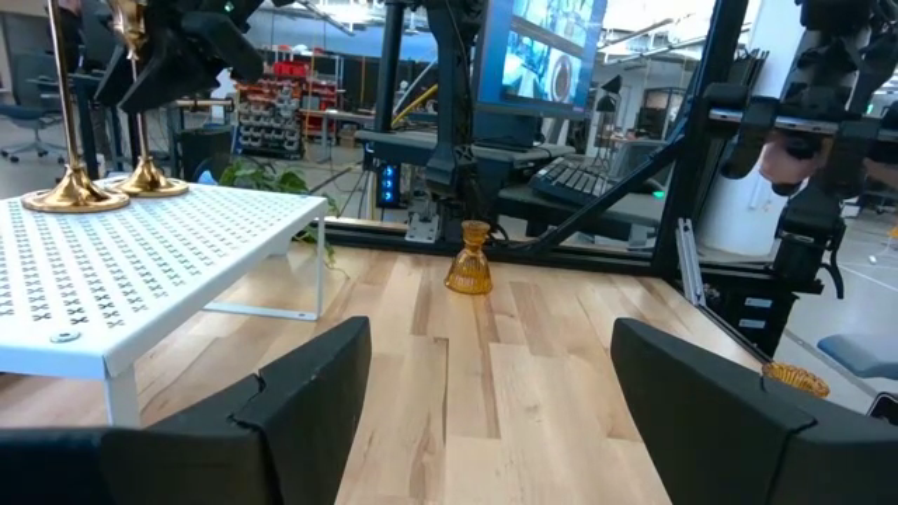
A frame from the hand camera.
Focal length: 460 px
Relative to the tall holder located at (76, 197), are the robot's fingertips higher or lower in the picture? lower
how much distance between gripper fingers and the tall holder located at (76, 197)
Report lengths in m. 0.442 metres
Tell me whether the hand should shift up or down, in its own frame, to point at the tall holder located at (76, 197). down
